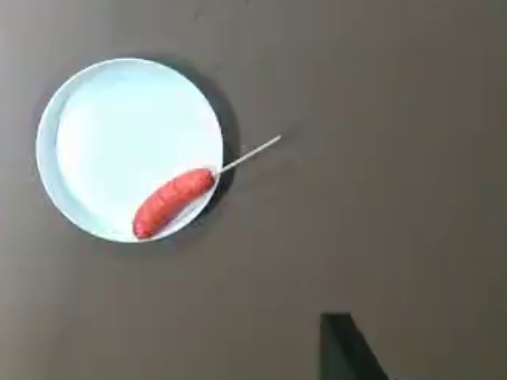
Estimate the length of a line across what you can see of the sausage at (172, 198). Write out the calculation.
Actual size ≈ 9.5 cm
Edges: (134, 231), (208, 168)
Size in the image = √((208 − 134)² + (231 − 168)²) = 97 px
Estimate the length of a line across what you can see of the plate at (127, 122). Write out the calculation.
Actual size ≈ 18.1 cm
Edges: (59, 208), (188, 79)
Size in the image = √((188 − 59)² + (208 − 79)²) = 182 px
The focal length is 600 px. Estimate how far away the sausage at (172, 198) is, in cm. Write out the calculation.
Distance = focal length × actual size / size in the image = 600 × 9.5 / 97 = 58.8 cm
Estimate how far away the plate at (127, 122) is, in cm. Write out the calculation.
Distance = focal length × actual size / size in the image = 600 × 18.1 / 182 = 59.7 cm
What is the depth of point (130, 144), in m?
0.595
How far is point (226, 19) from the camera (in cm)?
58.1
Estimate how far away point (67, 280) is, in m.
0.621
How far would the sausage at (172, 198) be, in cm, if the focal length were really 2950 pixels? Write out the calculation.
Distance = focal length × actual size / size in the image = 2950 × 9.5 / 97 = 288.9 cm
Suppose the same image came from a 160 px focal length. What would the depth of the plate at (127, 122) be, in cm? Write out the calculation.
Distance = focal length × actual size / size in the image = 160 × 18.1 / 182 = 15.9 cm
